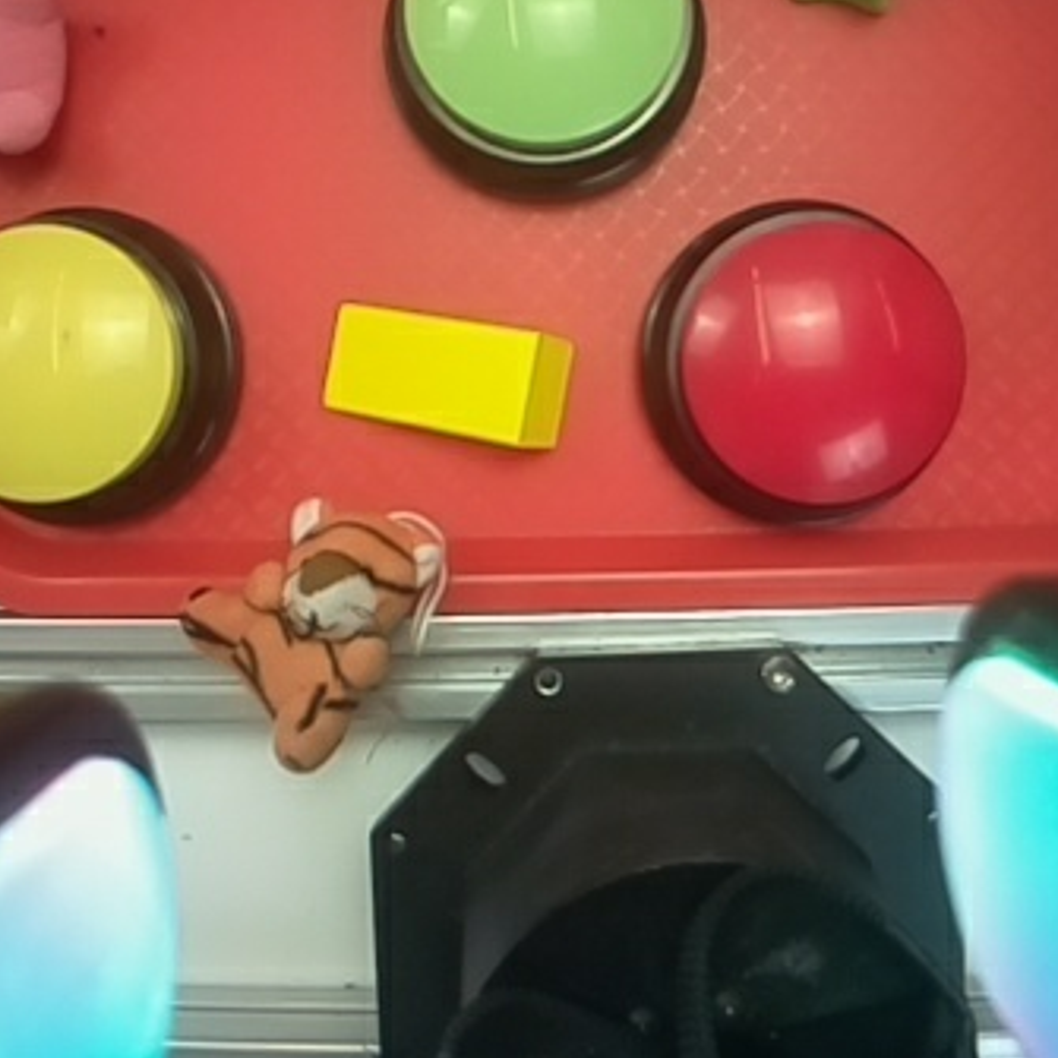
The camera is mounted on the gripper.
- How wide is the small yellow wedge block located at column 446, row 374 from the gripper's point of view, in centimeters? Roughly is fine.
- approx. 3 cm
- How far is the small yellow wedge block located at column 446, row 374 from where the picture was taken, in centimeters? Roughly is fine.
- approx. 27 cm
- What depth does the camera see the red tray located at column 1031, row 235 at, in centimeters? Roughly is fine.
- approx. 29 cm
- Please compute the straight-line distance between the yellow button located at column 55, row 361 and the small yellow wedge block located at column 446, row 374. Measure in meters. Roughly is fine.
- approx. 0.10 m
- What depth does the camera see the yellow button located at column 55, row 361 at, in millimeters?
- approx. 250 mm
